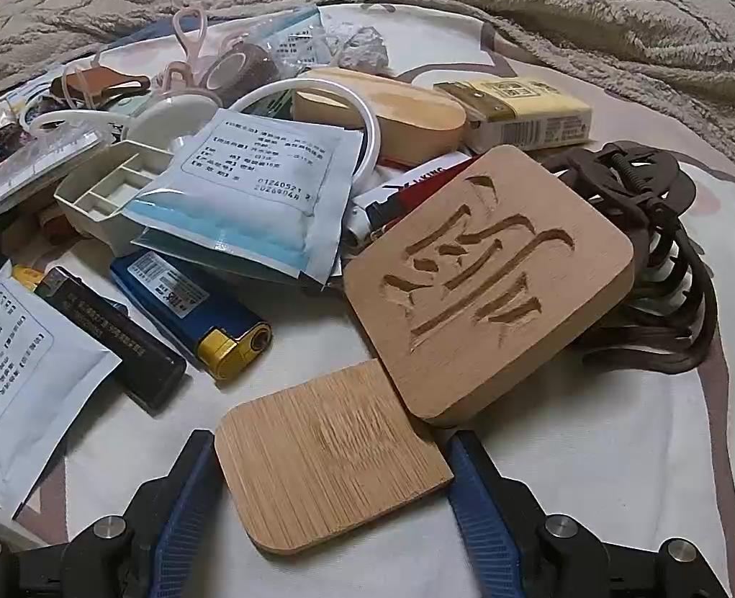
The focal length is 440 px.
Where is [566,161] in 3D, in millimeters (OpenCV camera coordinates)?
(66, -46, 132)

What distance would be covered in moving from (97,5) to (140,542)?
709mm

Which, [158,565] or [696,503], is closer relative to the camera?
[158,565]

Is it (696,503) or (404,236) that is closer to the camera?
(696,503)

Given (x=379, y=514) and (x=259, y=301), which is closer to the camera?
(x=379, y=514)

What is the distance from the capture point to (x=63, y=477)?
0.102 m

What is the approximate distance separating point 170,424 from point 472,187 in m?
0.118

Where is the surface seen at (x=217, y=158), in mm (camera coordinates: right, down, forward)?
(-53, -51, 149)

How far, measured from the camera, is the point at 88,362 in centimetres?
11.9

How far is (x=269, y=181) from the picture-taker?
0.148 metres

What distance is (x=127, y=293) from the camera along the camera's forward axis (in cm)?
15.6

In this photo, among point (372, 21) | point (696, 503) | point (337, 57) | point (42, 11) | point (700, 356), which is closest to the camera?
point (696, 503)

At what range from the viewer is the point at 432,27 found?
317mm

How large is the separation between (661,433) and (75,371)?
17.9 centimetres

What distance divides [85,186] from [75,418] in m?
0.117

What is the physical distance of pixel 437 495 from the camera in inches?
4.02

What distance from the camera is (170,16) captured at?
486 millimetres

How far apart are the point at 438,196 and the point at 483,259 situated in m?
0.032

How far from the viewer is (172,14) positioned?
0.500 meters

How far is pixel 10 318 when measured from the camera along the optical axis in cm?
12.4

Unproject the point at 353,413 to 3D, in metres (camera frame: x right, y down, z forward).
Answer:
(-0.003, 0.029, 0.112)

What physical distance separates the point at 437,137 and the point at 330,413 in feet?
0.449

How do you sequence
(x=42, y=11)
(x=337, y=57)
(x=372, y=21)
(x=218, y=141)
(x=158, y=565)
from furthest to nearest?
(x=42, y=11), (x=372, y=21), (x=337, y=57), (x=218, y=141), (x=158, y=565)
